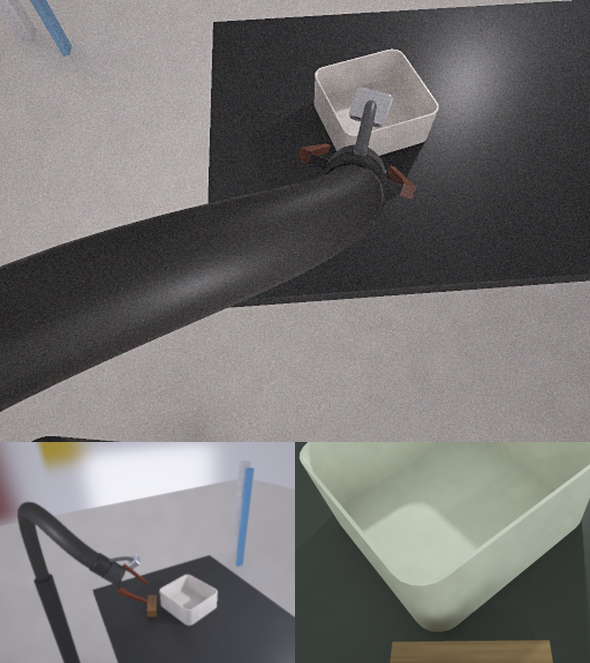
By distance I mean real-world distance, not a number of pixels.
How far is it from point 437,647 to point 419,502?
0.147 metres

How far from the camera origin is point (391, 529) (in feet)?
0.906

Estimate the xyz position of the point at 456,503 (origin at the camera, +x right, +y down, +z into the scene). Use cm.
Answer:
(1.2, -4.5, 28.4)

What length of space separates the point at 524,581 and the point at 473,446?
16.1 cm

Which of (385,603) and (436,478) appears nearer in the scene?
(385,603)

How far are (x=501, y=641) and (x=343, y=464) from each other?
19.9 centimetres

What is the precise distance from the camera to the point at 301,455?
23.5cm

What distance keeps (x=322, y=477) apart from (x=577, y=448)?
8.10 inches

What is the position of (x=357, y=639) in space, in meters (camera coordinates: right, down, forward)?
(-0.061, 0.063, 0.229)

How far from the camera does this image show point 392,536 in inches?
10.71

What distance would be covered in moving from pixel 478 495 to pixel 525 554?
0.088m

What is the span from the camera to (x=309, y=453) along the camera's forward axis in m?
0.246

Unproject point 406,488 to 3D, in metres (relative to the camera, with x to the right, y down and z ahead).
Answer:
(-0.034, -0.062, 0.302)

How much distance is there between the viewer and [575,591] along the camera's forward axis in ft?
0.749

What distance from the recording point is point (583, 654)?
204 millimetres

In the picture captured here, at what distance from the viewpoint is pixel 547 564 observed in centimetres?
24.3

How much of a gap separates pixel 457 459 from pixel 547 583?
157 millimetres

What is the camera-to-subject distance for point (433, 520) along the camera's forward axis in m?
0.277

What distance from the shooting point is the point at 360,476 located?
29.4 centimetres
